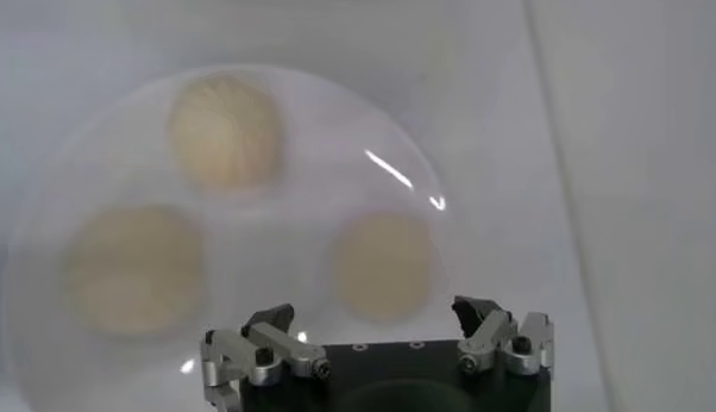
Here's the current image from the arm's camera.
So how far away from us is point <64, 79> in this picture? (in cm) approximately 27.8 cm
So how far away from us is point <465, 272> in this picture? (in cm) approximately 36.9 cm
So how far away from us is point <350, 187> in this picture? (in cm) approximately 33.8 cm
So how far away from us is point <88, 225> in this picture? (in cm) approximately 25.9 cm
So how far away from us is point <262, 214> in this picture? (in cm) approximately 30.6 cm
So how far away from us is point <589, 389> in this picture? (in cm) approximately 39.9 cm
